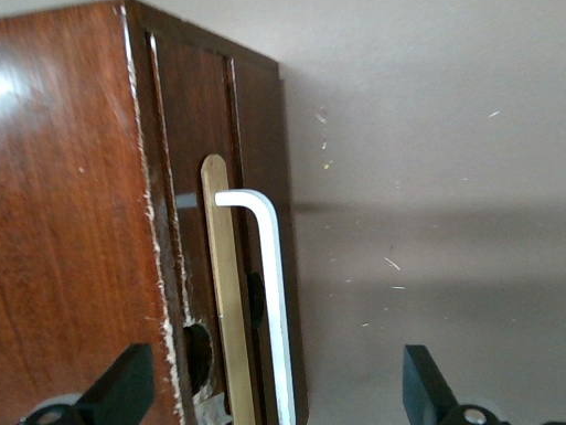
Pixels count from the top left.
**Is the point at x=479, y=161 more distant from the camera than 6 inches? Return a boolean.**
True

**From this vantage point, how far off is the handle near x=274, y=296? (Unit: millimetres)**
Approx. 236 millimetres.

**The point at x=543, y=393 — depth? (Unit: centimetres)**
Approx. 36 centimetres.

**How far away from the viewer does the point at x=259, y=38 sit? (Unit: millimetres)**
Approx. 368 millimetres.

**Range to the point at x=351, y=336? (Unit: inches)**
Approx. 16 inches.

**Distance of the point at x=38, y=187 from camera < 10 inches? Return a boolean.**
True

